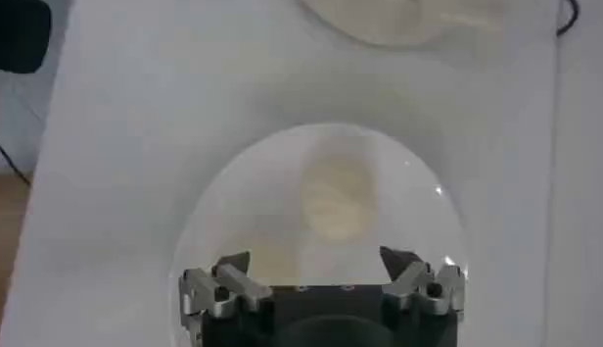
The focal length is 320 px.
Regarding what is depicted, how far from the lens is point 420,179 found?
0.342m

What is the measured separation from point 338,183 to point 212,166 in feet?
0.414

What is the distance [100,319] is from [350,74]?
337 mm

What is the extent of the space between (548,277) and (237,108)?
44.9cm

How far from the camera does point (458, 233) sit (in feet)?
1.136

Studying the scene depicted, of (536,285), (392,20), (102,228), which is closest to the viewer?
(102,228)

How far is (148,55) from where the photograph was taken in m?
0.298

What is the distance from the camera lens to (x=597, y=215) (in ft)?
1.243

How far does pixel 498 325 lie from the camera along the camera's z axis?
0.385 m

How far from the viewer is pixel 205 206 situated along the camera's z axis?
0.922 ft

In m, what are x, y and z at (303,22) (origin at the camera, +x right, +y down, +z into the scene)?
(0.003, -0.163, 0.346)

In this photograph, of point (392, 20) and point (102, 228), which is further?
point (392, 20)

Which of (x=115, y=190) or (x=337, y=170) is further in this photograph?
(x=337, y=170)

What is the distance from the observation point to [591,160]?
0.395 metres

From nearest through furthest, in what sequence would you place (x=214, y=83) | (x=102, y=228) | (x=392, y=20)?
1. (x=102, y=228)
2. (x=214, y=83)
3. (x=392, y=20)

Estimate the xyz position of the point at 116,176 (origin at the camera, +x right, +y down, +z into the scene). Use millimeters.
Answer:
(-163, 3, 280)

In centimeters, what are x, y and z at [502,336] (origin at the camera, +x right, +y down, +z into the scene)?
(24.8, 20.1, 38.5)

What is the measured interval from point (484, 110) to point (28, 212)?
0.495m

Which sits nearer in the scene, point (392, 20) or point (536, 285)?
point (392, 20)

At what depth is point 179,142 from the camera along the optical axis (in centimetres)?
29.8

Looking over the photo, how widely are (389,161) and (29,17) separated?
802mm

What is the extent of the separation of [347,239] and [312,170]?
0.270ft

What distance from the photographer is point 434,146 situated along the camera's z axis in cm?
37.9
